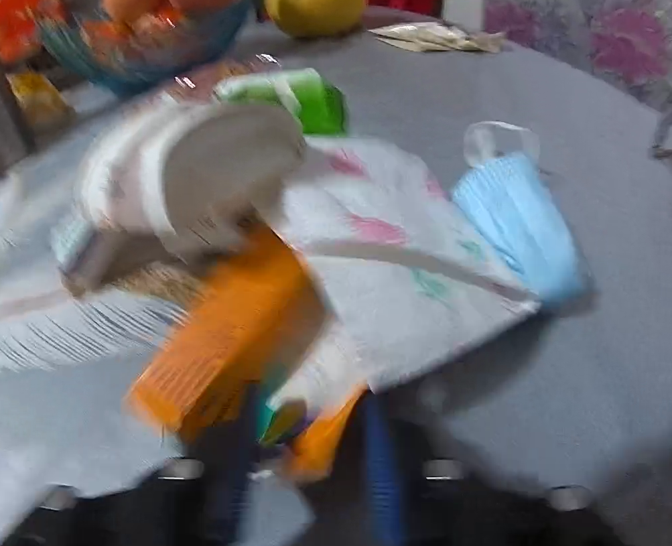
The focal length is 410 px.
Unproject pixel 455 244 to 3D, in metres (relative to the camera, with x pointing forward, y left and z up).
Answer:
(0.132, -0.039, 0.009)

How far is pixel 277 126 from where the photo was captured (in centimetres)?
12.5

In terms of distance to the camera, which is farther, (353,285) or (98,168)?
(98,168)

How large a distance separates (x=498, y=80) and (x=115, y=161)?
35.1cm

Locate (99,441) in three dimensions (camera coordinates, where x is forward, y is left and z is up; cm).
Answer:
(12.8, 8.9, -6.3)

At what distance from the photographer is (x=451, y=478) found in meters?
0.074

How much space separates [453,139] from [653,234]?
0.146 metres

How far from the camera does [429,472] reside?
77mm

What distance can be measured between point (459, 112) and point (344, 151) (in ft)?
0.611

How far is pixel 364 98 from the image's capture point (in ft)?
1.036

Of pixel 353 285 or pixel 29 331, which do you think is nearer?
pixel 353 285

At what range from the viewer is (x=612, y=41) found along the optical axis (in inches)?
15.46

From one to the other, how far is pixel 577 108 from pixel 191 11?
0.371m

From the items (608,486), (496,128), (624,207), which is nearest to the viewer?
(608,486)

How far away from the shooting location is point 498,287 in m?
0.124

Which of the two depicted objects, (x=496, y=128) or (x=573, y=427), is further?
(x=496, y=128)

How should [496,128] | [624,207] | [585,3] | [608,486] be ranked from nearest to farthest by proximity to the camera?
1. [608,486]
2. [624,207]
3. [496,128]
4. [585,3]

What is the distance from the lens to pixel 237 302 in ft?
0.414

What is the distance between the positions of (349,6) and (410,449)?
48.7 centimetres

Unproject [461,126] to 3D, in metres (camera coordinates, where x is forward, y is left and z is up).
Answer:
(0.276, -0.091, 0.106)

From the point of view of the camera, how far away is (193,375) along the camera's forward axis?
112mm

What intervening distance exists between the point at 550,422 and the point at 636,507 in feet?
0.162

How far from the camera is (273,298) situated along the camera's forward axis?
12.4 cm
